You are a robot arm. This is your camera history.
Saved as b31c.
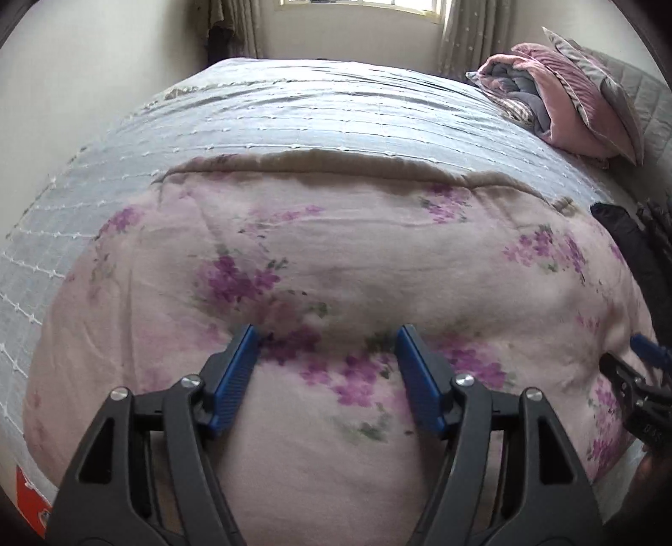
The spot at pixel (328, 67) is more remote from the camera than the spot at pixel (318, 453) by eighty-three centimetres.
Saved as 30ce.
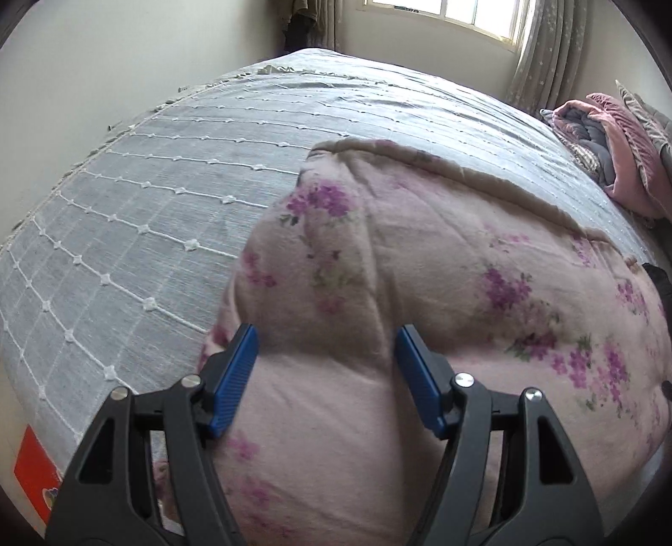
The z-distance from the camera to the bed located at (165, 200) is twenty-five centimetres.
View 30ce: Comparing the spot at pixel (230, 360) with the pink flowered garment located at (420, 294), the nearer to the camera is the spot at pixel (230, 360).
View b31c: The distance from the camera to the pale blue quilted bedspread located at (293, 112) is forty-nine centimetres.
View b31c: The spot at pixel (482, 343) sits twelve centimetres from the camera.
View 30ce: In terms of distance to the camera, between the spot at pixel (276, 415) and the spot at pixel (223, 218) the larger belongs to the spot at pixel (223, 218).
